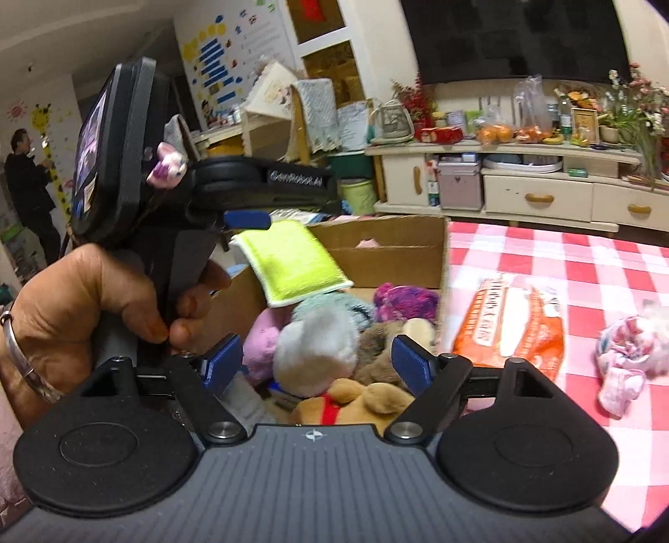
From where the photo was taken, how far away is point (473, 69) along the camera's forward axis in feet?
3.697

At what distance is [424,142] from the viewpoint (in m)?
1.315

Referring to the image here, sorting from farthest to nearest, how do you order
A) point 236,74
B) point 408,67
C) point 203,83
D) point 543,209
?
point 203,83 → point 236,74 → point 408,67 → point 543,209

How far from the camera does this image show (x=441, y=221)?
1.059 feet

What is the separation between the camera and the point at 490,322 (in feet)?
0.702

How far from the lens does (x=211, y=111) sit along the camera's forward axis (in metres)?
2.492

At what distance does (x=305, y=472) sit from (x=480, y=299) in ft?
0.794

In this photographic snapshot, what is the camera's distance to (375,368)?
0.720ft

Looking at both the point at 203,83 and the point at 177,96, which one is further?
the point at 177,96

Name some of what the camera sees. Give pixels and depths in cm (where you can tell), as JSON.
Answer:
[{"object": "sock", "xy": [623, 359]}, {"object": "sponge", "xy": [293, 263], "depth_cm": 31.8}, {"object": "box", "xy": [385, 247], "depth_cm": 36.9}]

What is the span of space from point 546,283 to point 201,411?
415 millimetres

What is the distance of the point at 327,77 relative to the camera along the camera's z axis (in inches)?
67.75

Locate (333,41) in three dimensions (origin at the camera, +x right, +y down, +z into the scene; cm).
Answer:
(9.4, -131.7, 150.8)

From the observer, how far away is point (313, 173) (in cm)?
15.3

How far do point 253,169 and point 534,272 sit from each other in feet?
1.284

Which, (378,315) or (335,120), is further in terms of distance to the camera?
(335,120)

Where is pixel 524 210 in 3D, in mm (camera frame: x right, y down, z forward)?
(890, -226, 1105)

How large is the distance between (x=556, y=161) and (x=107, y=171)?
4.746 feet
